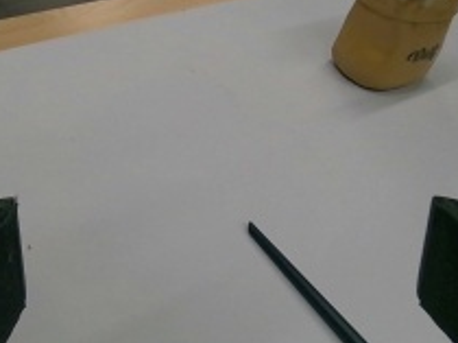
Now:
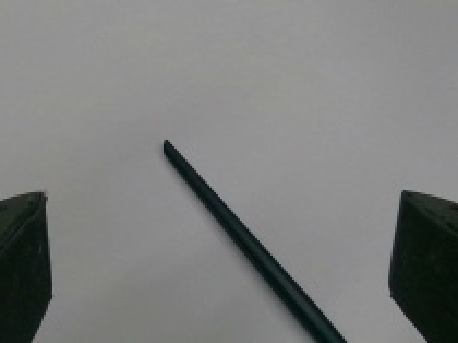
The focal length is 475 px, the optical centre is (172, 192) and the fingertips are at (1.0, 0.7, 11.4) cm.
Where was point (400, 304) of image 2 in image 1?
[431, 313]
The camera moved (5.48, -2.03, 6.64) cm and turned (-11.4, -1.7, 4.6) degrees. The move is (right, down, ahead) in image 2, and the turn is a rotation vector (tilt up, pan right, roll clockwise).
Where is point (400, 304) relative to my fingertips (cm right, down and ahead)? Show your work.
Match in image 1: (431, 313)
Lens distortion: small
Without the rotation = (431, 313) rotated by (11.4, 1.7, -4.6) degrees = (448, 196)
Shift in y = 196 − 304 = -108 px
Pixels from centre = 196 − 192 = 4 px
Depth = (focal length × move down − pixels from centre × move ahead) / shift = (475 × (-2.03) − 4 × 6.64) / (-108) = (-964.25 − 26.56) / (-108) = -990.81 / (-108) = 9.2 cm
Right of the camera = (x − centre x) × depth / focal length = (400 − 172) × 9.2 / 475 = 4.4 cm
Down from the camera = (y − centre y) × depth / focal length = (304 − 192) × 9.2 / 475 = 2.2 cm
From the fingertips = (right, down, depth) − fingertips = (4.4, 2.2, 9.2) − (1.0, 0.7, 11.4) = (3.4, 1.5, -2.2) cm
Is that point where the fingertips would close? maybe
